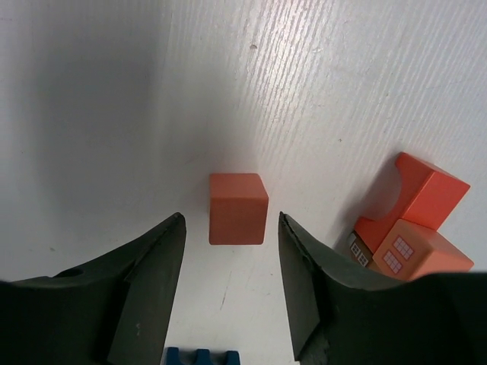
I'd like the real length of the orange-red cube at pixel (239, 198), please. (in inches)

approx. 1.6 inches

Which object lies further away from the lens, the blue block at pixel (173, 351) or the orange-red cube at pixel (239, 198)?

the blue block

Wider than 0.7 inches? I mean the orange-red cube at pixel (239, 198). (Y/N)

Y

